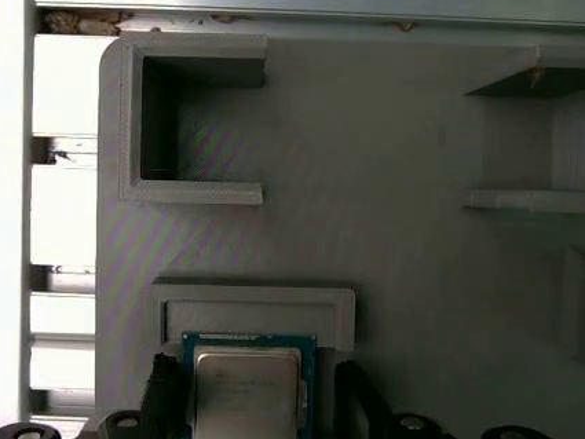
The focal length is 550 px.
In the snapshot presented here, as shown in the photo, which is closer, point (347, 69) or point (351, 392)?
point (351, 392)

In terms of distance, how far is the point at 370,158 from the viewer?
6.48 inches

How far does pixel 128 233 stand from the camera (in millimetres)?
160

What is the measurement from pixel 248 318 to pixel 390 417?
4.9 cm

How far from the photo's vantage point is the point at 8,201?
16.2 cm

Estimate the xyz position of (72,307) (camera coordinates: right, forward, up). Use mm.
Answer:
(-69, 166, -28)

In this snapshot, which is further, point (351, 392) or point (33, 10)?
point (33, 10)

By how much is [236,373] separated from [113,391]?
0.135ft

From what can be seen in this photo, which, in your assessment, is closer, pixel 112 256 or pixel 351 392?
pixel 351 392

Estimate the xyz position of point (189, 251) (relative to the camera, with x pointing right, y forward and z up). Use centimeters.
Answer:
(-3.1, 16.1, -0.9)

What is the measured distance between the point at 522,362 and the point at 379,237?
0.059m

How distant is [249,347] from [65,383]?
0.064m

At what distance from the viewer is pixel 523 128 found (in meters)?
0.168

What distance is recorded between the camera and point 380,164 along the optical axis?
0.165 m

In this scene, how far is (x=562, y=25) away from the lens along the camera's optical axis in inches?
6.89

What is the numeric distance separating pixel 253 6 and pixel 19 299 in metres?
0.117

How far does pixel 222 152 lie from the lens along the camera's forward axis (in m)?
0.161

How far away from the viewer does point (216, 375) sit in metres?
0.150

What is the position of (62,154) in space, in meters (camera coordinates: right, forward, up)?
(-0.072, 0.163, 0.020)

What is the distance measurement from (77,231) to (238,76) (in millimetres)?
70

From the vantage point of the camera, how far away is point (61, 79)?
0.160m
